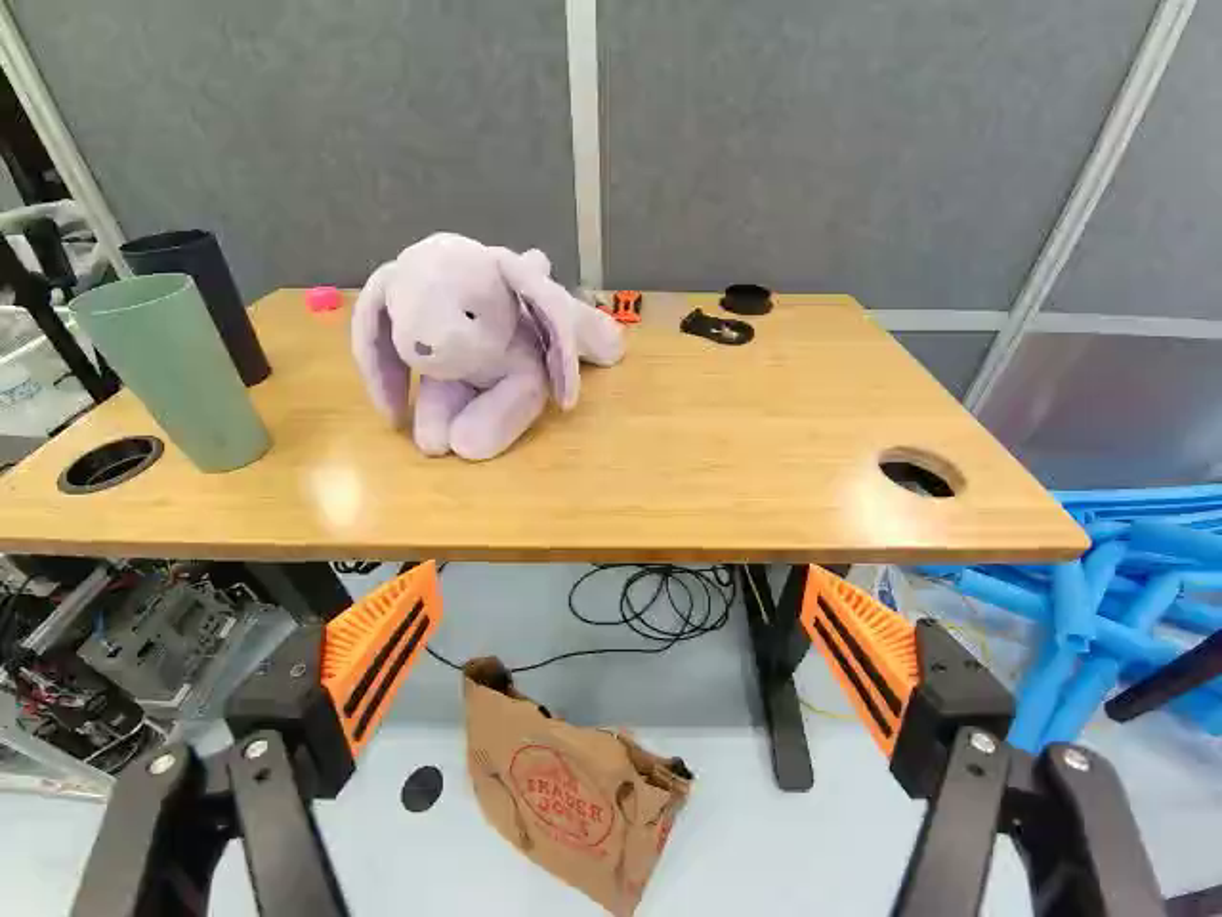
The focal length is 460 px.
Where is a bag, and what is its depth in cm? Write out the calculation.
Location: (569, 799)
Opposite edges: (466, 749), (663, 846)
Span in pixels = √((663 − 466)² + (846 − 749)²) = 220 px
Real span ≈ 33.0 cm
Distance from the camera = focal length × real span ÷ span in pixels = 460 × 33.0 ÷ 220 = 69.0 cm
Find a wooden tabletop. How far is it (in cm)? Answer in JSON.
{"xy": [688, 467], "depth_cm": 45.7}
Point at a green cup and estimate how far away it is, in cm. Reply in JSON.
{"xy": [176, 373], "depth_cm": 36.9}
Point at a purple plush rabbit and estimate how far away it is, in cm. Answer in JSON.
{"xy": [466, 342], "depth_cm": 38.5}
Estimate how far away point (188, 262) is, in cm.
44.2
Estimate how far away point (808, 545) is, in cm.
38.3
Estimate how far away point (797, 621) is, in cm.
80.9
